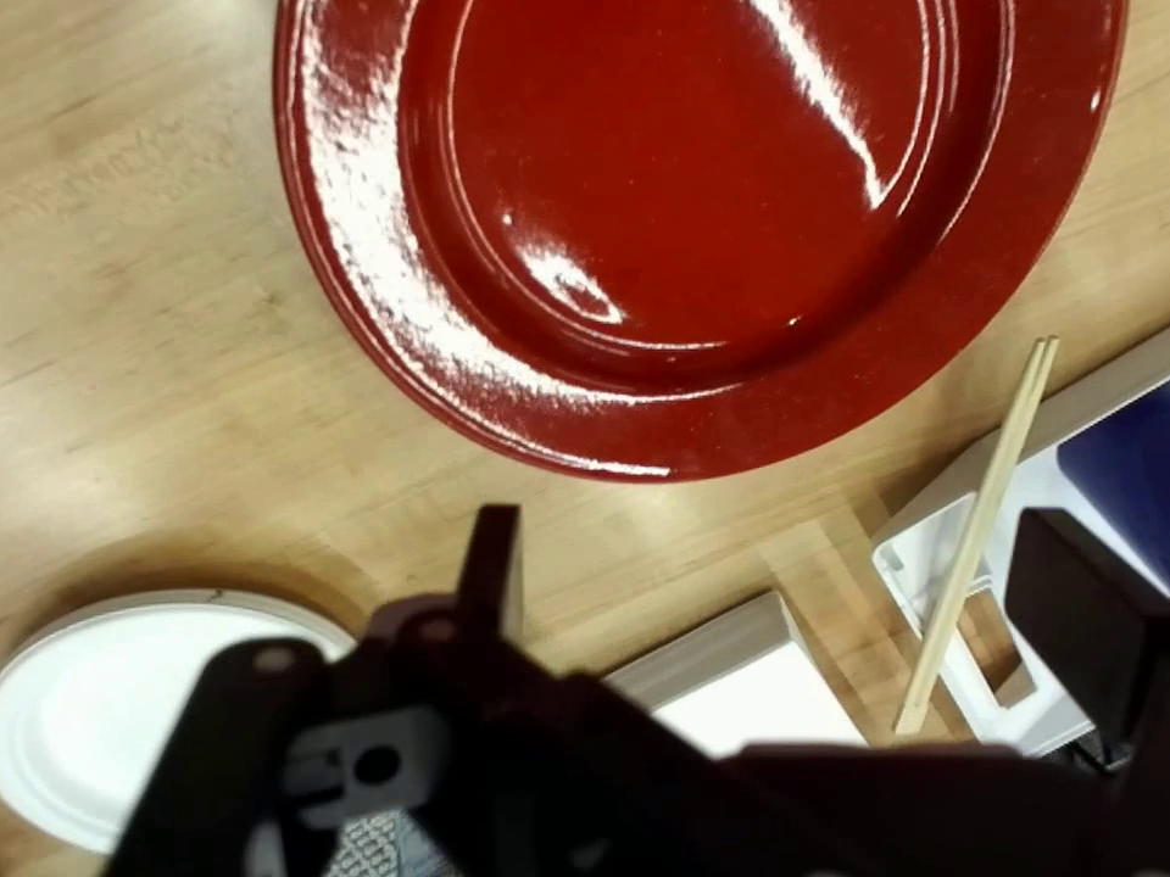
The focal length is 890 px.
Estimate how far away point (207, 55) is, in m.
0.250
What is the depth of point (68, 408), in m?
0.300
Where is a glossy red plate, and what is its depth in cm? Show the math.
Location: (677, 214)
Edge pixels: (302, 239), (1046, 239)
Apparent span = 1046 − 302 = 744 px
Real span ≈ 24.6 cm
Depth = focal length × real span ÷ apparent span = 890 × 24.6 ÷ 744 = 29.4 cm
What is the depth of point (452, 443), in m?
0.338
